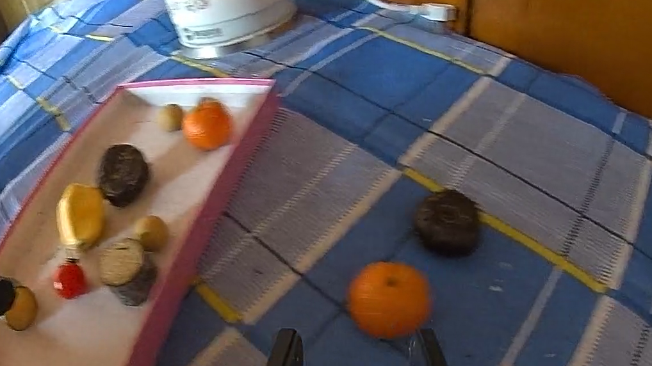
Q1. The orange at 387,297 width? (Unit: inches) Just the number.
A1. 1.7

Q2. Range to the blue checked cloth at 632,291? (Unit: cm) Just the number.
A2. 21.4

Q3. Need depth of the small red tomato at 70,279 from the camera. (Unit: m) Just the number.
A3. 0.211

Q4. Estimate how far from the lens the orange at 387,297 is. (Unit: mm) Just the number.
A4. 193

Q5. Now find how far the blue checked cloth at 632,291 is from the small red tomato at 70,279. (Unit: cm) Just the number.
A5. 37.5

